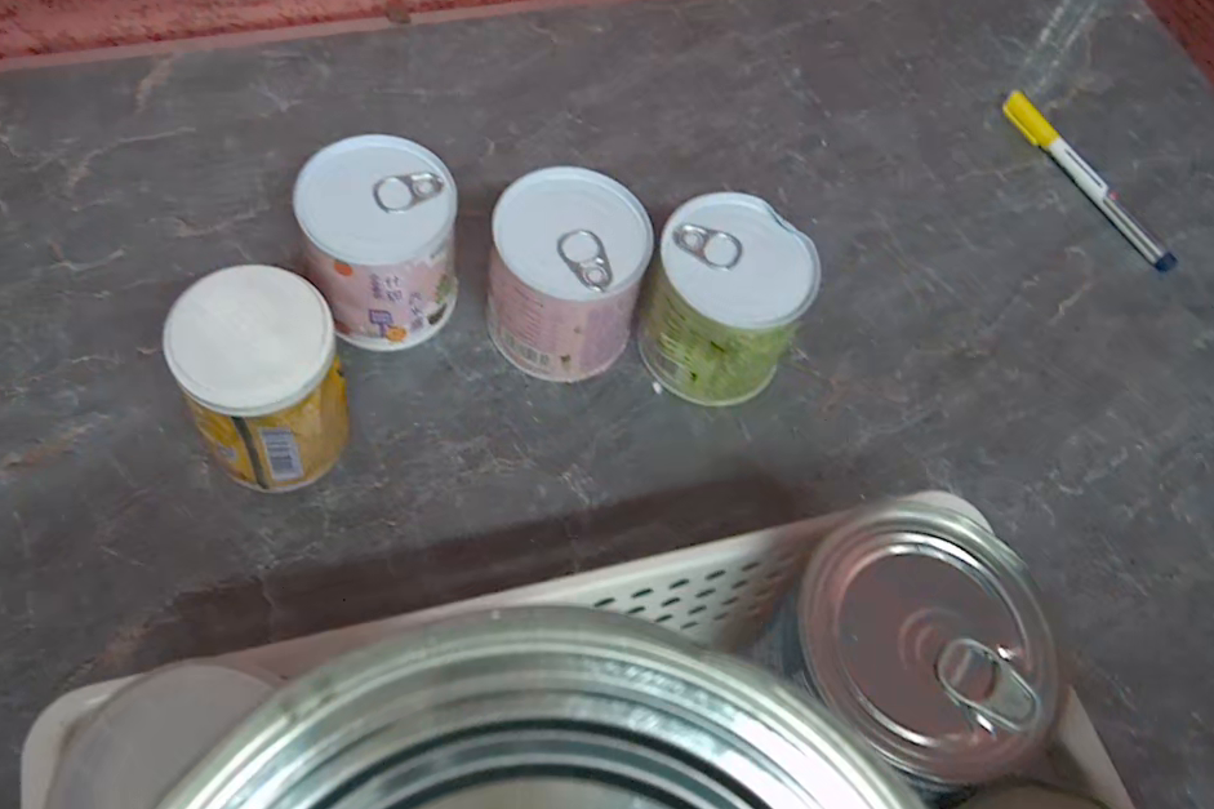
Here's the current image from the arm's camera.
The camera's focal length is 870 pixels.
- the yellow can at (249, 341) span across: 6.2 cm.
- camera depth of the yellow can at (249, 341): 34.9 cm.
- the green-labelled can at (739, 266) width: 6.9 cm.
